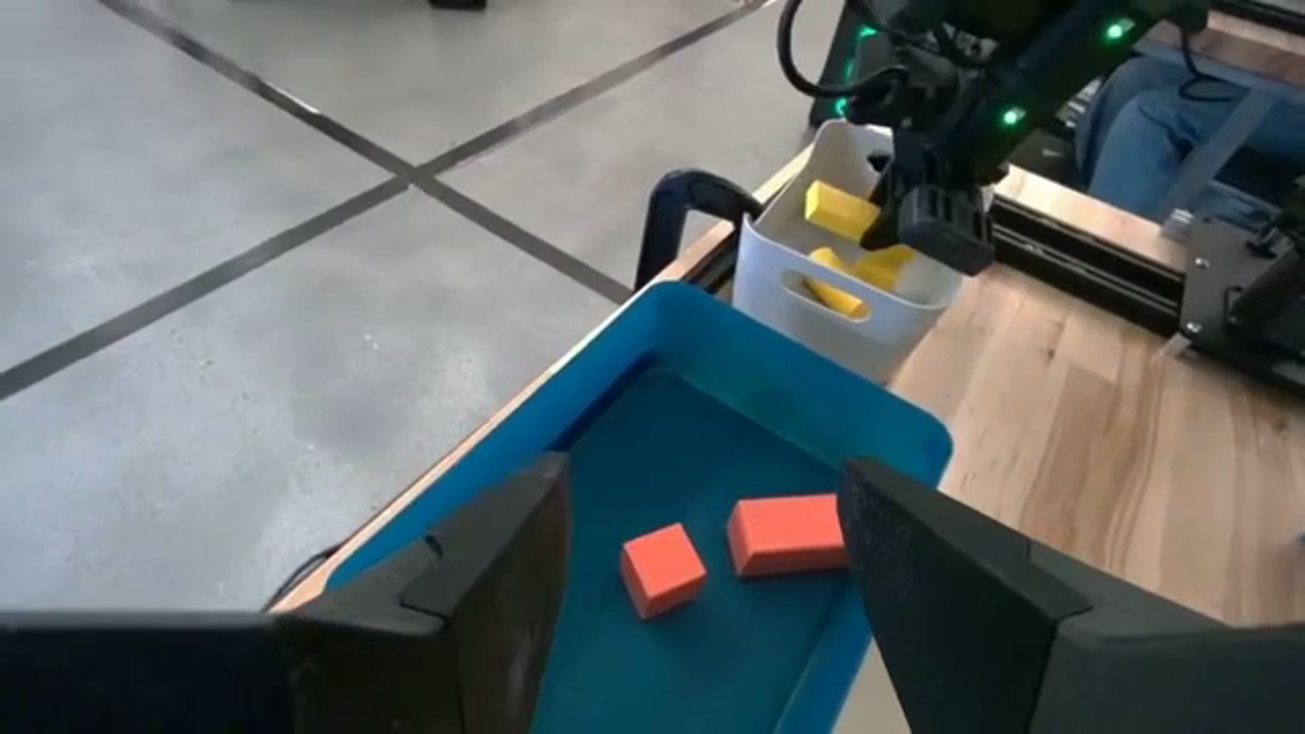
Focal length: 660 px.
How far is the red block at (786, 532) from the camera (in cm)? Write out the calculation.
Real span ≈ 3.7 cm
Edges: (783, 498), (790, 571)
Span in the image = sqrt((790 - 783)^2 + (571 - 498)^2) = 73 px
Distance from the camera = focal length * real span / span in the image = 660 * 3.7 / 73 = 33.5 cm
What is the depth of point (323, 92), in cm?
222.8
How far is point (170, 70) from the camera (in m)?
2.197
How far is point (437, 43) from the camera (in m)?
2.586
